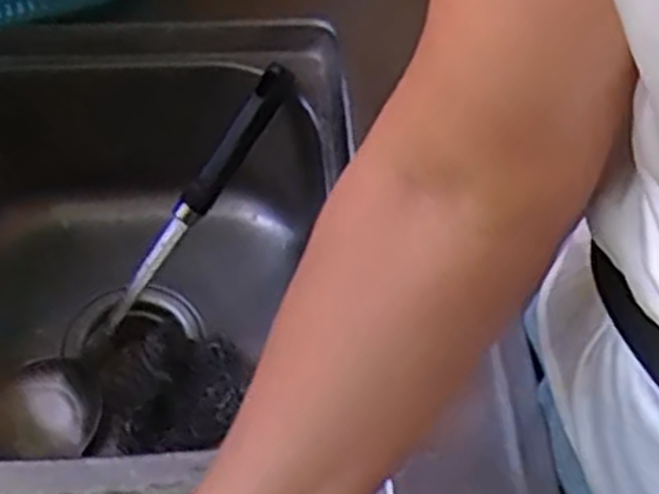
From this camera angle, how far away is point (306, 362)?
1.236ft

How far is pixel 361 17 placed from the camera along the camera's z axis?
0.780 m

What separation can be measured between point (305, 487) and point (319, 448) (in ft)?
0.062

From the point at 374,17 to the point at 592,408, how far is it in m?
0.463

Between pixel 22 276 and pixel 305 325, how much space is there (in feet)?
1.531

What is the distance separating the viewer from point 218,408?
27.68 inches

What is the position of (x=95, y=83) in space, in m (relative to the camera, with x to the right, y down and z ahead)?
(-0.178, -0.124, 0.711)

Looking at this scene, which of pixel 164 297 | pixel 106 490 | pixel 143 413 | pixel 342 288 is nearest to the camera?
pixel 342 288

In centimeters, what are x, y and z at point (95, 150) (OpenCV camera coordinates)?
(-18.9, -7.8, 75.8)

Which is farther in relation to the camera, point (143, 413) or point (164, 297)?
point (164, 297)

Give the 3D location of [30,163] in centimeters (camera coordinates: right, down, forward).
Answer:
(-23.4, -6.5, 73.5)

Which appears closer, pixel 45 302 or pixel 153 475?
pixel 153 475

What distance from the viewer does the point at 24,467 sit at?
526 millimetres

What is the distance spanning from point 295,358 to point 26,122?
0.416 meters

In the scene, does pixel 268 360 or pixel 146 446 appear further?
pixel 146 446

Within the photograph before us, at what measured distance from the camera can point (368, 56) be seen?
0.794 m

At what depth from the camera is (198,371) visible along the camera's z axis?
69.3cm

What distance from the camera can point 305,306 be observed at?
380 mm

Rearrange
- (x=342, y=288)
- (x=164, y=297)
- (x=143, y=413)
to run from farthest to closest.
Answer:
(x=164, y=297), (x=143, y=413), (x=342, y=288)

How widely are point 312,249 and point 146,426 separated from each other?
0.345 meters

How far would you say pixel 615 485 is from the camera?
40.1 cm

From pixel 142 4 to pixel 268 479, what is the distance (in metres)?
0.440

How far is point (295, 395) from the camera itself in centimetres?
38.0
